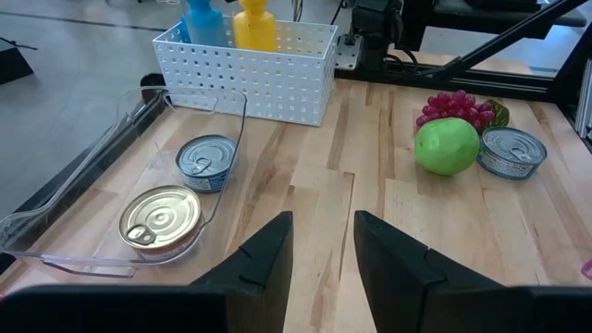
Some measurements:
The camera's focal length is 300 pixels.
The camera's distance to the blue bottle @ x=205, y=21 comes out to 50 centimetres.
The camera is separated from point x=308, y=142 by 49 centimetres.
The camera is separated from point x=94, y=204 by 39 centimetres.
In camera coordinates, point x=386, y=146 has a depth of 48 centimetres.
